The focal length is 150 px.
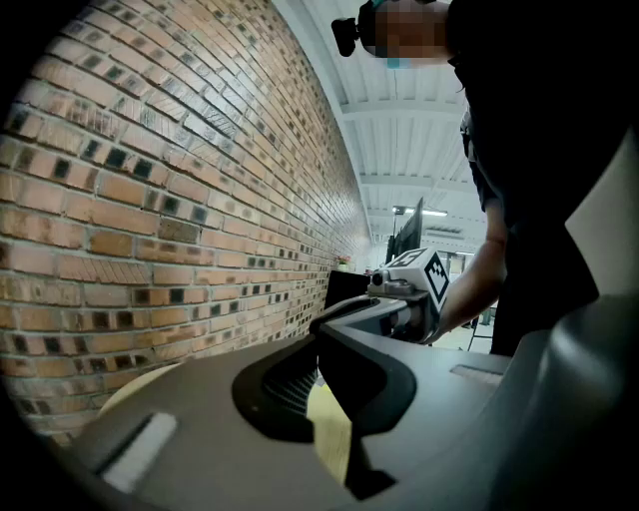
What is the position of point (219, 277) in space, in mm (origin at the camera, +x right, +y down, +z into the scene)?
(-350, 87, 464)

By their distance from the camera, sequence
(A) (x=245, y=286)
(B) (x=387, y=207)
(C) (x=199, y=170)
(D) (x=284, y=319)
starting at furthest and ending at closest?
1. (B) (x=387, y=207)
2. (D) (x=284, y=319)
3. (A) (x=245, y=286)
4. (C) (x=199, y=170)

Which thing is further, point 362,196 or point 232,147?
point 362,196

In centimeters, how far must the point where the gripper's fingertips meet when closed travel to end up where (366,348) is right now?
4.0

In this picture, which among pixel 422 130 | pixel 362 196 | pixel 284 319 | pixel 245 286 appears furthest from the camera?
pixel 362 196

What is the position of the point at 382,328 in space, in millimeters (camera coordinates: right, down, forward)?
(68, 82, 147)

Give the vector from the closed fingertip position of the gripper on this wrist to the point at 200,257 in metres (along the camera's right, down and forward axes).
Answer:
(-0.377, -0.038, 0.284)

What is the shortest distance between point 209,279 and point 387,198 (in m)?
4.211

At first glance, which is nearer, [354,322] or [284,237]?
[354,322]

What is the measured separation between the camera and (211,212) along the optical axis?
1.338ft

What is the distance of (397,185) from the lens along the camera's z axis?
9.332 feet

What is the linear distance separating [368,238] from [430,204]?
2036 millimetres

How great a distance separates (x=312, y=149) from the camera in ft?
3.039

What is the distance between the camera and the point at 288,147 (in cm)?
69.7

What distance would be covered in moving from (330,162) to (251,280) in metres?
1.236

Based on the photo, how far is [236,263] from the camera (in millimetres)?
527

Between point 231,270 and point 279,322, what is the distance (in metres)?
0.488

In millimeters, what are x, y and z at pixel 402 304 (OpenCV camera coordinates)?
(96, 60, 157)

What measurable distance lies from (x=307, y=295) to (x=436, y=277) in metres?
1.072

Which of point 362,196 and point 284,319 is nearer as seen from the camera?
point 284,319

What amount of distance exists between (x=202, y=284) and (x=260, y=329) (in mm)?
407

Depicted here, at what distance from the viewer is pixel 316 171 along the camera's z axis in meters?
1.024

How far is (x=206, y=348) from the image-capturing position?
410mm

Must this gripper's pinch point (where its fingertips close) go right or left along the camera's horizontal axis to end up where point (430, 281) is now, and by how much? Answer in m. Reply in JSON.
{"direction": "right", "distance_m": 0.128}

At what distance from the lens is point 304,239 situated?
1.007 metres

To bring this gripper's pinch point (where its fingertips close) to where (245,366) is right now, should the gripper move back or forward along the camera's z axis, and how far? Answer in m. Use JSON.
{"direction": "back", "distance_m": 0.051}

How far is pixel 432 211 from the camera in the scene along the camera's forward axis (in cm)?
323.7
